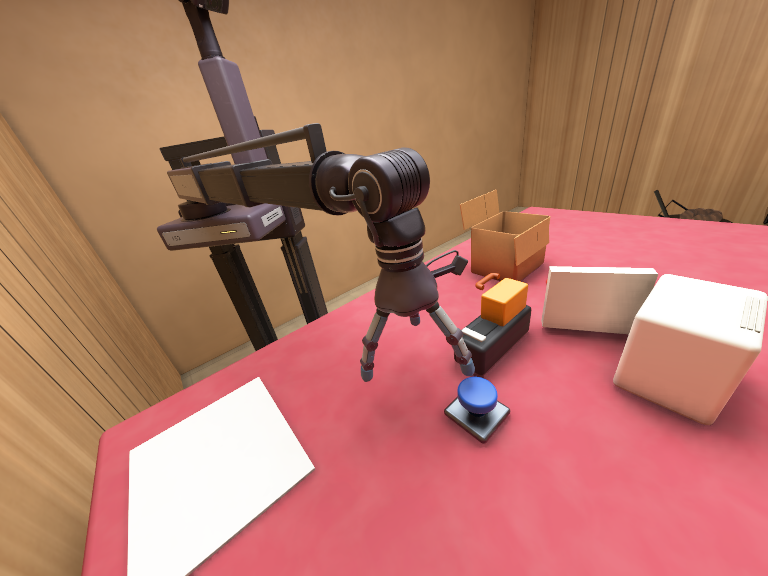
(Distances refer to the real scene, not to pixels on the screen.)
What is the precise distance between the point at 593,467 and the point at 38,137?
2.25 meters

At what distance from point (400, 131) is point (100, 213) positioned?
2216 mm

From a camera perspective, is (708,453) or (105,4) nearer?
(708,453)

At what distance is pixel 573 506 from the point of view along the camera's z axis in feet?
0.97

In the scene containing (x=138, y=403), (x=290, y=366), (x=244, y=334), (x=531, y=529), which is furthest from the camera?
(x=244, y=334)

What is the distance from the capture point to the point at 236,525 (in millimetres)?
319

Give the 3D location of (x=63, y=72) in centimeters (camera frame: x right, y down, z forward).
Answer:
(-146.4, -98.4, 127.6)

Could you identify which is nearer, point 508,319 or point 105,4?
point 508,319

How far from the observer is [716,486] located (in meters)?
0.29

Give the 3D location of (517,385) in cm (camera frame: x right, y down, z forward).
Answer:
(20.8, 15.2, 43.5)

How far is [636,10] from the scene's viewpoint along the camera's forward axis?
8.765 ft

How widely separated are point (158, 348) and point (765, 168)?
5.07m

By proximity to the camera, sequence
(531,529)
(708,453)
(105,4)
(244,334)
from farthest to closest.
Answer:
(244,334) → (105,4) → (708,453) → (531,529)

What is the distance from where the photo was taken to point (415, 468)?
1.148 ft

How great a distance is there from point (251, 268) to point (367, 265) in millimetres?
1071

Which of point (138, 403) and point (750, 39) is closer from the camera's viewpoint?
point (138, 403)

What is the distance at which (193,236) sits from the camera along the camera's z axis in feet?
3.06

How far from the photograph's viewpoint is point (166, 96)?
4.960ft

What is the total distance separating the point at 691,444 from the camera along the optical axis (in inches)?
12.96

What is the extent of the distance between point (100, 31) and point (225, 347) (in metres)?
1.83

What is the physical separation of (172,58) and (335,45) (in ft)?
3.44

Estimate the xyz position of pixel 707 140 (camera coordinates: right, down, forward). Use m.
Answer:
(3.087, -1.407, 2.666)

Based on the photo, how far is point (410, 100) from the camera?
2.51 m
